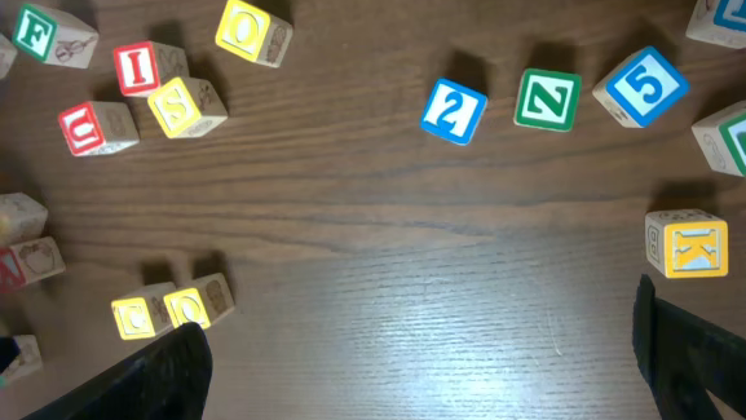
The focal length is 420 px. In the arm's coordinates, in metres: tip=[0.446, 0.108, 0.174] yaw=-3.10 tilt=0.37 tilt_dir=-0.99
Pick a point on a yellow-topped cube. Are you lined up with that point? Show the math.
Yellow-topped cube: at (688, 248)
Where the gripper would land: (466, 217)
Gap right in the picture ≈ 0.120 m
Gap up in the picture ≈ -0.007 m
Picture right, in the arm's axes = (cos(yaw), sin(yaw)) = (cos(-3.10), sin(-3.10)) = (-0.999, -0.042)
Picture up, in the arm's axes = (-sin(yaw), cos(yaw)) = (0.042, -0.999)
Move = gap right × picture right + gap up × picture up = 0.120 × (-0.999, -0.042) + (-0.007) × (0.042, -0.999) = (-0.120, 0.002) m
New position = tip + move = (0.446, 0.108) + (-0.120, 0.002) = (0.326, 0.110) m
Length of the move = √((-0.120)² + 0.002²) = 0.120 m
Lined up (within 0.02 m)? 0.120 ≥ 0.02, so no
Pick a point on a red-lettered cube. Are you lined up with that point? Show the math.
Red-lettered cube: at (150, 61)
Where the gripper would land: (466, 217)
Gap right in the picture ≈ -0.197 m
Gap up in the picture ≈ 0.099 m
Picture right, in the arm's axes = (cos(yaw), sin(yaw)) = (cos(-3.10), sin(-3.10)) = (-0.999, -0.042)
Picture up, in the arm's axes = (-sin(yaw), cos(yaw)) = (0.042, -0.999)
Move = gap right × picture right + gap up × picture up = -0.197 × (-0.999, -0.042) + 0.099 × (0.042, -0.999) = (0.201, -0.091) m
New position = tip + move = (0.446, 0.108) + (0.201, -0.091) = (0.647, 0.017) m
Length of the move = √(0.201² + (-0.091)²) = 0.221 m
Lined up (within 0.02 m)? 0.221 ≥ 0.02, so no
